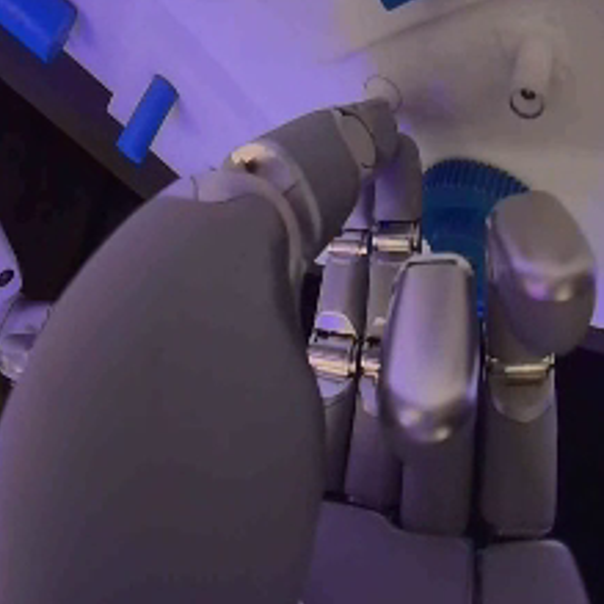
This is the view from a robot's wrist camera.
How far is the point at (550, 59) from where the picture was taken?
A) 7.8 cm B) 5.0 cm
Answer: A
What distance separates the point at (530, 161) from the camera?
A) 22.0 cm B) 83.5 cm C) 11.3 cm D) 42.9 cm
Answer: C
Please tell me the depth of the point at (321, 12) as seen from the camera.
A) 10.5 cm B) 6.4 cm
Answer: A
What's the z-distance of the point at (315, 23) from the camera?
A) 11.1 cm B) 7.4 cm
Answer: A
depth of the point at (199, 6)
A) 84.3 cm B) 45.4 cm C) 24.4 cm D) 13.1 cm
Answer: D
